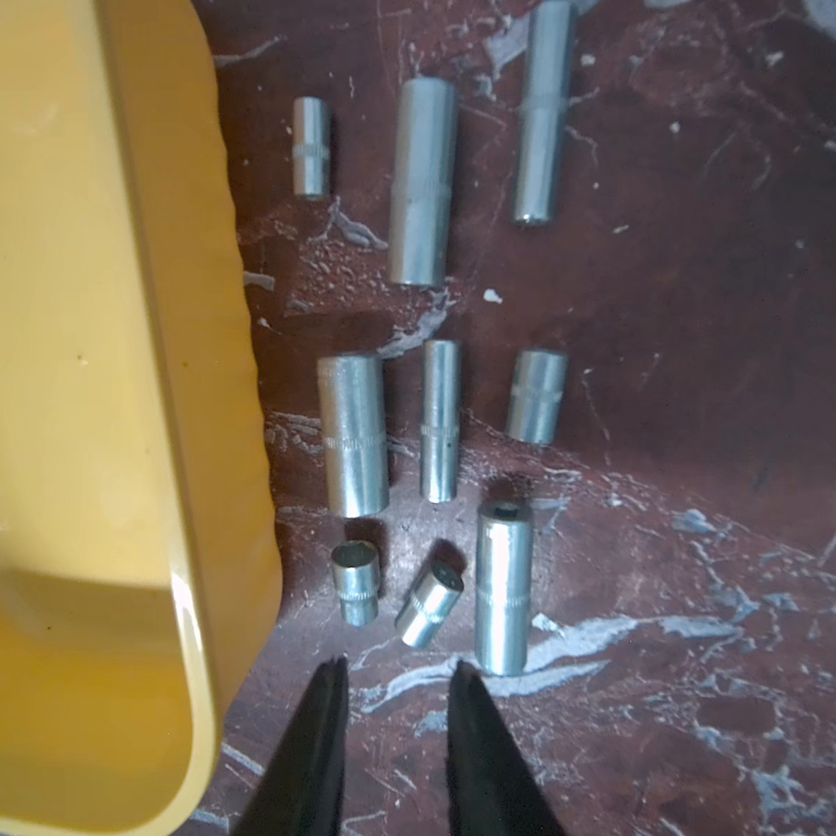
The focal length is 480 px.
Is the gripper currently to the right of the short socket @ 349,374, so that it must move left? Answer in JSON.
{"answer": true}
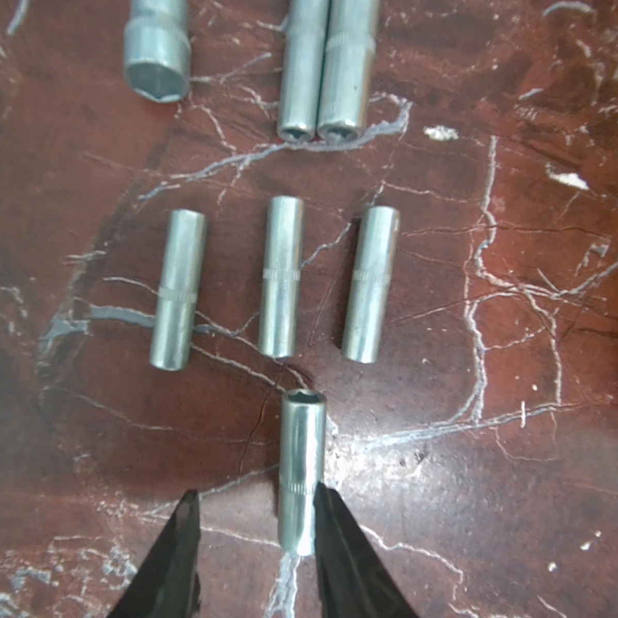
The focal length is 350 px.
Is the gripper currently to the right of the long socket @ 186,230, so that it must move left? Answer in JSON.
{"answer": true}
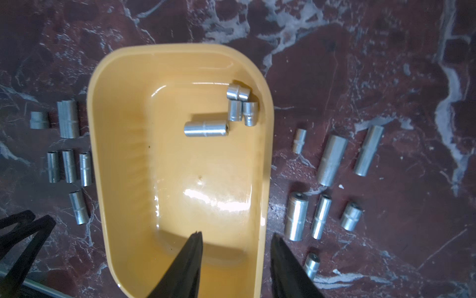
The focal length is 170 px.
Is the gripper currently to the right of the short socket @ 352,212, so that it must move left? Answer in JSON.
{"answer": false}
